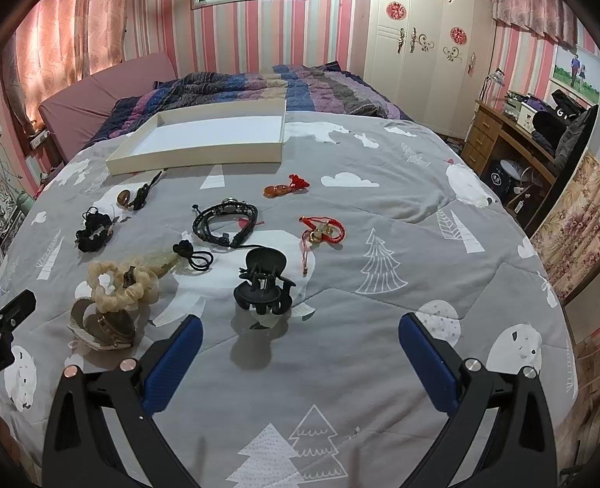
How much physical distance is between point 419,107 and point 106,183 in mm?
2828

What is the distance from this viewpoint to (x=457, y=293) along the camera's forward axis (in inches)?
8.18

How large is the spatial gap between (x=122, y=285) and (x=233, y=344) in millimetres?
126

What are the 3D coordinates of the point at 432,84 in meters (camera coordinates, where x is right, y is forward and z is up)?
(1.439, 1.856, 1.735)

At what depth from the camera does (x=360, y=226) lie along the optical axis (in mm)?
263

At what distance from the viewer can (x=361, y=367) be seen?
0.537 feet

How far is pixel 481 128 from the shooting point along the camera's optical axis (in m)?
1.574

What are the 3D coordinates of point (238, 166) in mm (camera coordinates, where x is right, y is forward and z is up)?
(-91, 332, 115)

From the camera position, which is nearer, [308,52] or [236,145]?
[236,145]

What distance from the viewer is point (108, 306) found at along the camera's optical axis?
0.456 feet

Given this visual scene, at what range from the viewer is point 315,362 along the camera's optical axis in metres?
0.167

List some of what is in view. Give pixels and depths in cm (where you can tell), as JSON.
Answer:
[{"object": "cream scrunchie", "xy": [120, 281], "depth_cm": 18.4}, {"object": "black scrunchie", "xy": [92, 232]}, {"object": "red cord bracelet", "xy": [323, 231]}, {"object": "white band", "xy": [108, 303]}, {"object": "wooden desk", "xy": [507, 145]}, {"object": "white shallow box", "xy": [206, 149], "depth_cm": 31.3}]

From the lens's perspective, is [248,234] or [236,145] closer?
[248,234]

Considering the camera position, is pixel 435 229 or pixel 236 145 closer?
pixel 435 229

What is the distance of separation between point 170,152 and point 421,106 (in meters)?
2.739

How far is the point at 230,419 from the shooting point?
0.437ft

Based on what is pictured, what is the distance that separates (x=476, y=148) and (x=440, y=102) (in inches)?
29.77

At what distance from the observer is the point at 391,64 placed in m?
1.754
